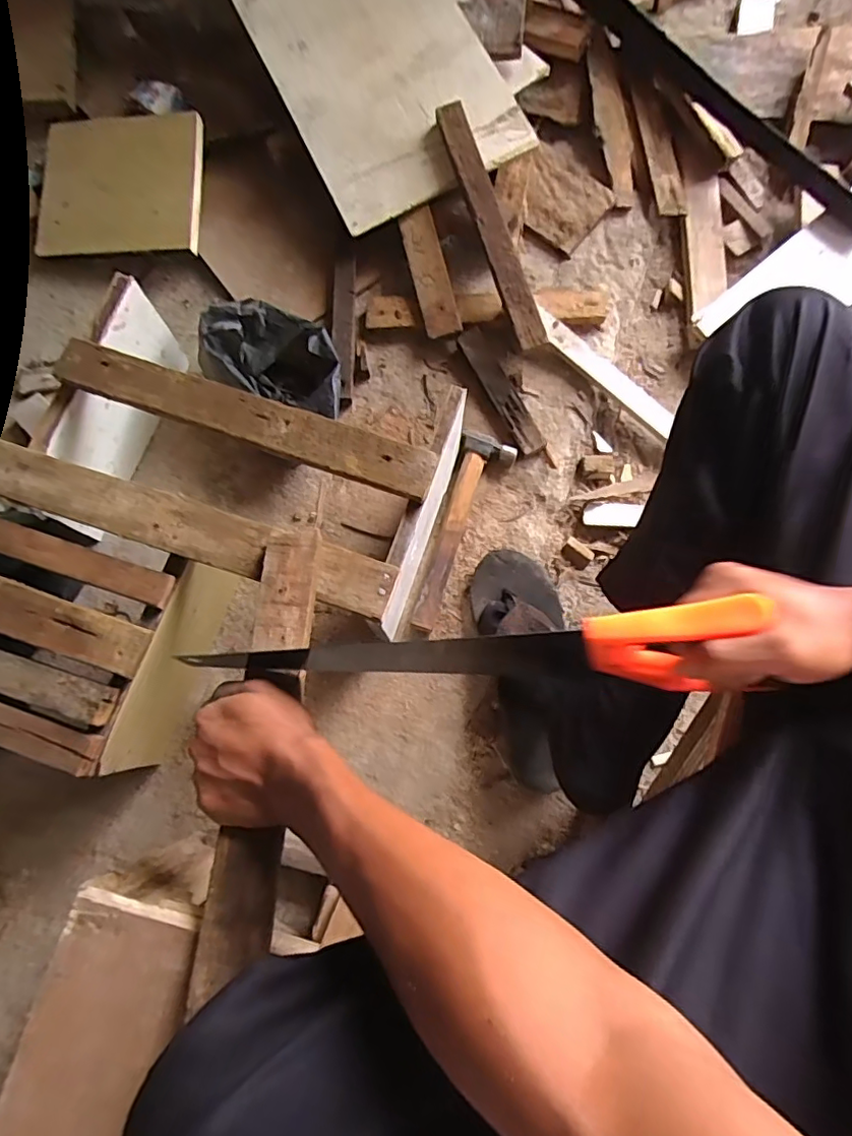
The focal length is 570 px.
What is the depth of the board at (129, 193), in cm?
76.7
